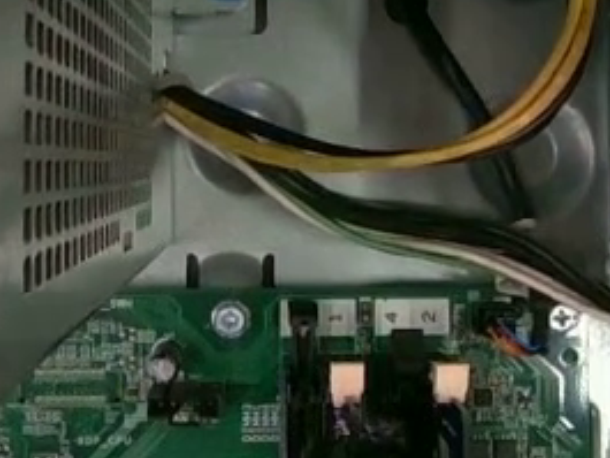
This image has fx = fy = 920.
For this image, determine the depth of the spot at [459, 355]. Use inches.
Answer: 8.1
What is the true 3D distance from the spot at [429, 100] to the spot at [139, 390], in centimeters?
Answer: 9.2
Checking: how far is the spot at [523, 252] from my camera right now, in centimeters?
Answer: 19.8
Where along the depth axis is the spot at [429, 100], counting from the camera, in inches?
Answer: 8.3
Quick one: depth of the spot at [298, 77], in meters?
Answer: 0.209
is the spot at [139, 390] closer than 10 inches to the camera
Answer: yes
